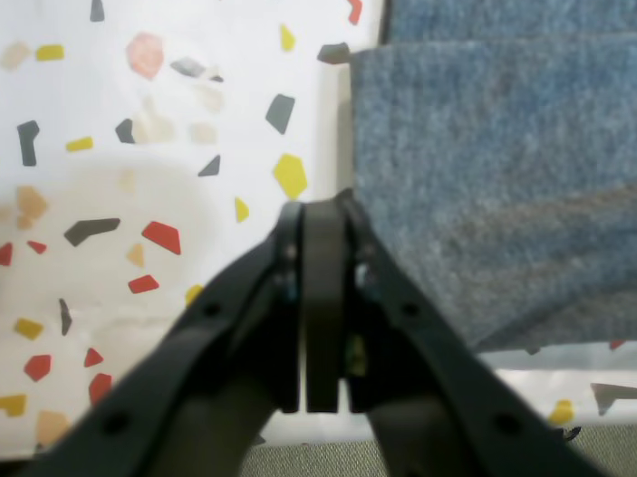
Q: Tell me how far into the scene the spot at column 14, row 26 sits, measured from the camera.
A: I'd say 16.2 cm.
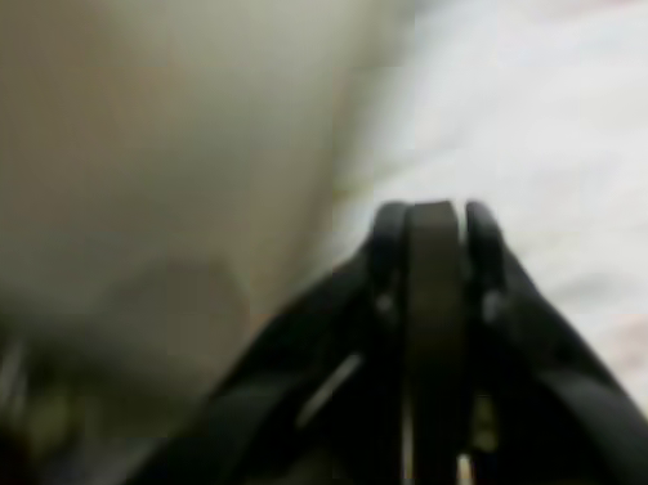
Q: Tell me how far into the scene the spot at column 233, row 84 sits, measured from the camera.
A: I'd say 21.9 cm.
